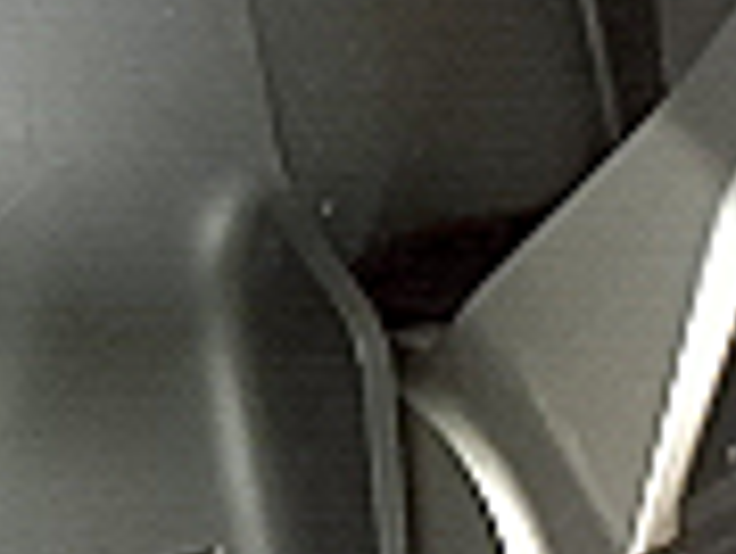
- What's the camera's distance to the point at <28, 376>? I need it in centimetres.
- 20.7 cm, roughly.
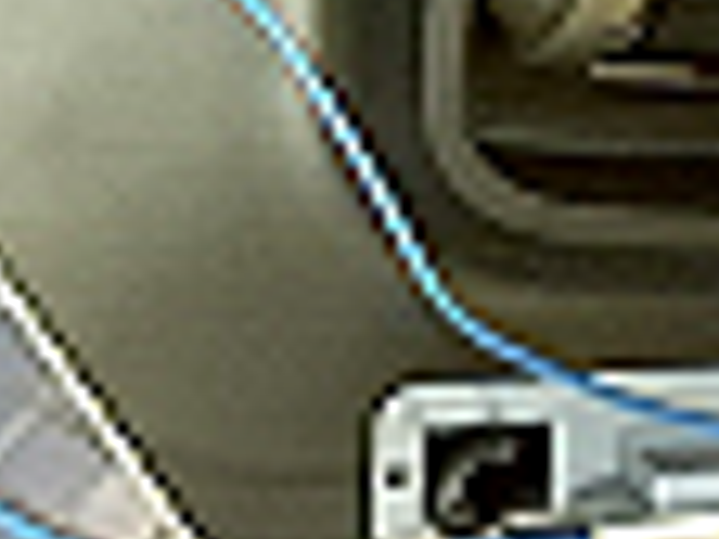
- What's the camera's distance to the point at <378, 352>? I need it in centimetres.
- 33.1 cm, roughly.
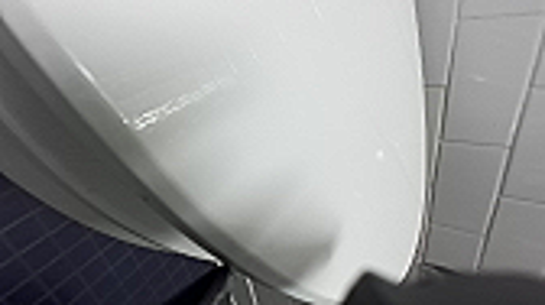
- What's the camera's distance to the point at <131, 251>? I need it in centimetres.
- 68.3 cm, roughly.
